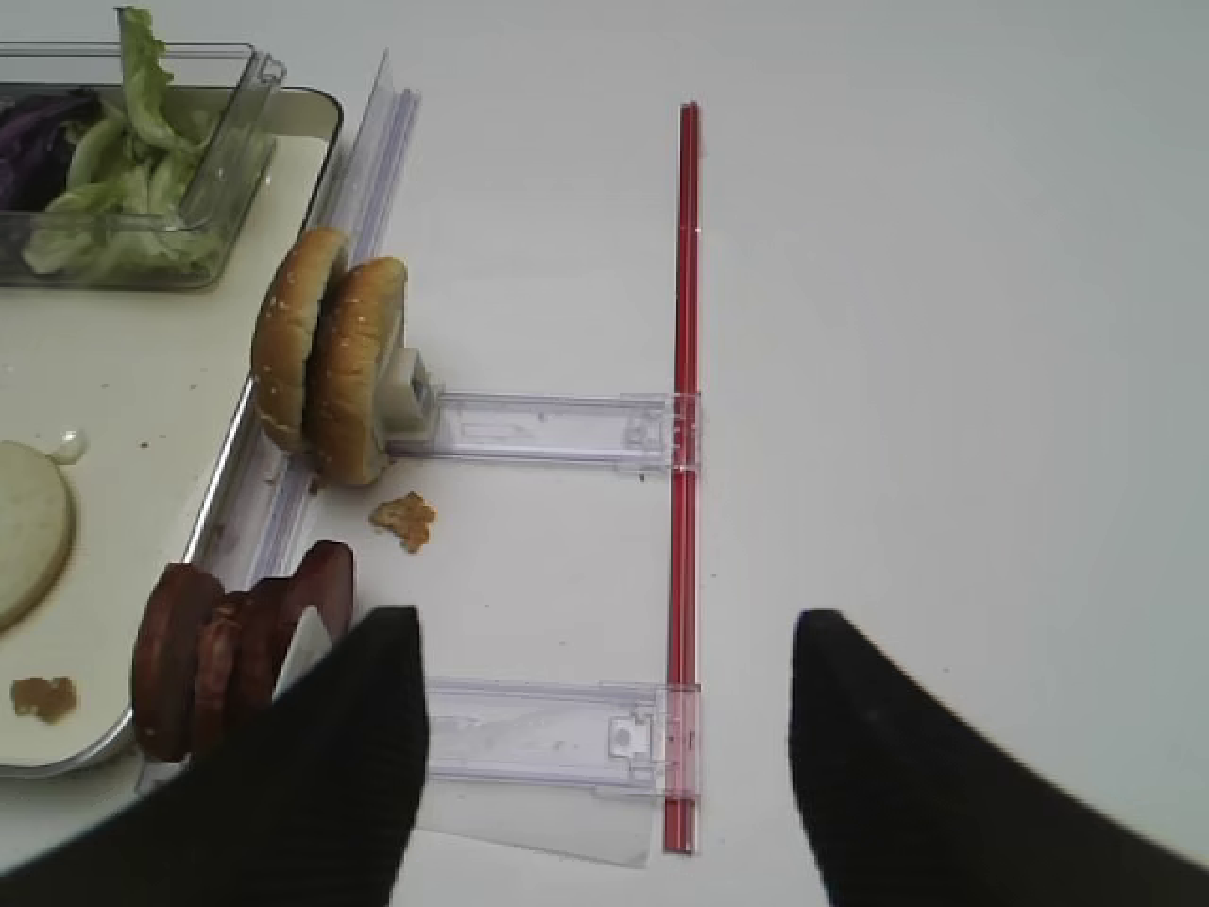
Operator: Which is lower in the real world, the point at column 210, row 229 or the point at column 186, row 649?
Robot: The point at column 210, row 229 is lower.
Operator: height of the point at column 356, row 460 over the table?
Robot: Its height is 0.037 m.
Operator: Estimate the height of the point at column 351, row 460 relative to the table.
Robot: It's 0.037 m up.
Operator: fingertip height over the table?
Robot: The drop is 0.214 m.
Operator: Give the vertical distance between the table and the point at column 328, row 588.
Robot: Its height is 0.044 m.
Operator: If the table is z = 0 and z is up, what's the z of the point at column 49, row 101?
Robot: Its height is 0.034 m.
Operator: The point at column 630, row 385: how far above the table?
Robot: It's 0.000 m up.
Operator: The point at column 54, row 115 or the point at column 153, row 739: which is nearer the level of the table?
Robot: The point at column 54, row 115 is lower.
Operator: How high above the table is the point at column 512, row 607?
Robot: Its height is 0.000 m.
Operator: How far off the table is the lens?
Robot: The camera is at 0.330 m.
